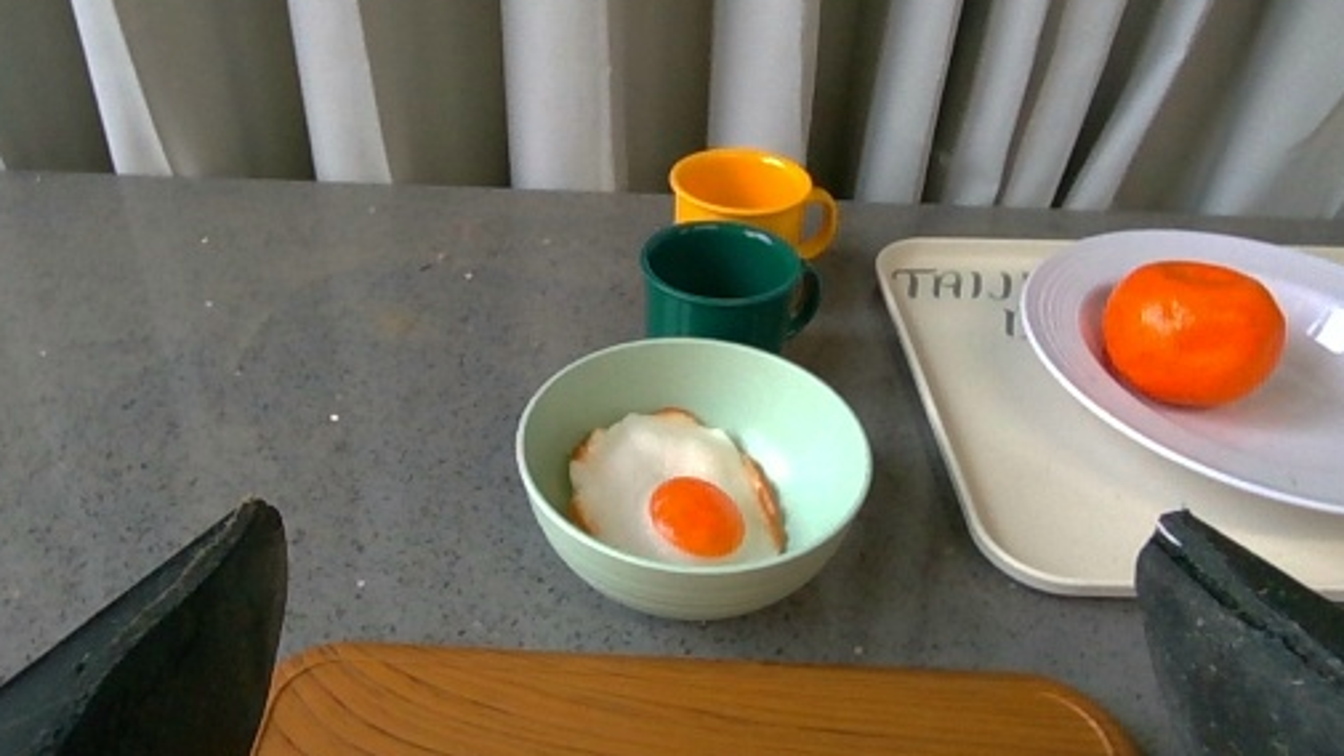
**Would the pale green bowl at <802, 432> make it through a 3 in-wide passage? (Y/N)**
N.

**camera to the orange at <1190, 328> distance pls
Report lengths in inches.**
18.6

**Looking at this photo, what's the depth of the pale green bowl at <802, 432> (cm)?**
43.1

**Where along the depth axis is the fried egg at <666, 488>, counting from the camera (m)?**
0.415

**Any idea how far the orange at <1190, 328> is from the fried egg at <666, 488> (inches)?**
9.9

